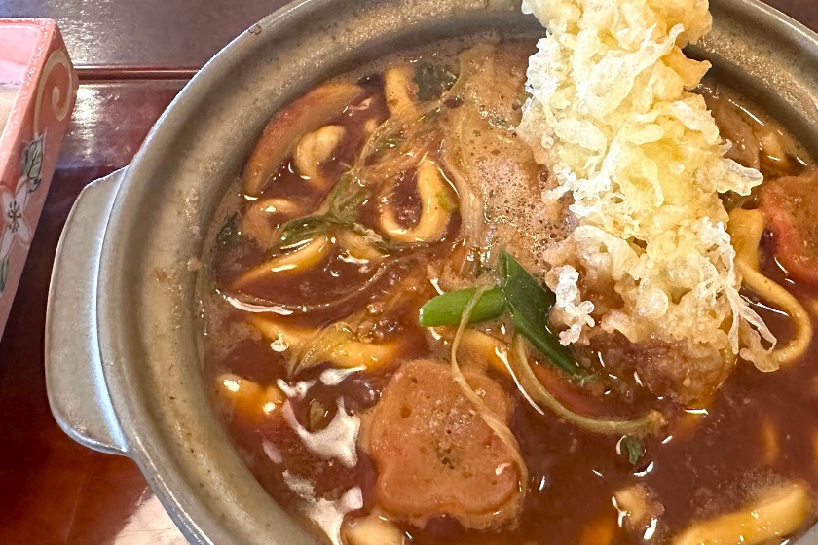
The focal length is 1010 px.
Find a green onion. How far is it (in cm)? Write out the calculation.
Location: (533, 313)
Edges: (498, 252), (574, 378)
Apparent size = sqrt((574 - 498)**2 + (378 - 252)**2) = 147 px
True size ~ 3.7 cm
Depth = focal length * true size / apparent size = 1010 * 3.7 / 147 = 25.4 cm
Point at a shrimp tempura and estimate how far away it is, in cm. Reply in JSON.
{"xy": [613, 92], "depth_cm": 25.9}
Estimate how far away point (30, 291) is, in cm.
27.2
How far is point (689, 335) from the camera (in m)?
0.249
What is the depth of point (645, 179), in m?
0.258
